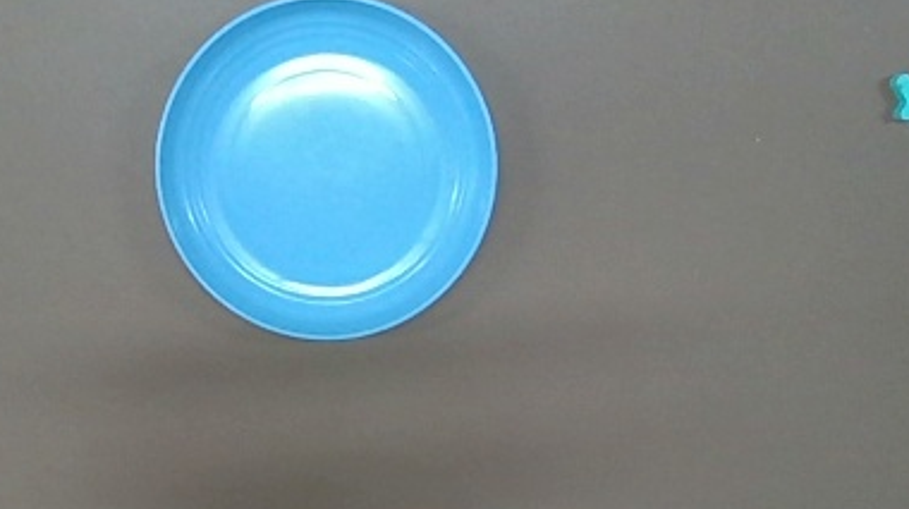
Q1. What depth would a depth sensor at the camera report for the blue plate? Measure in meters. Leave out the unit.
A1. 0.551

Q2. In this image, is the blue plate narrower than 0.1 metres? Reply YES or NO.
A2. NO.

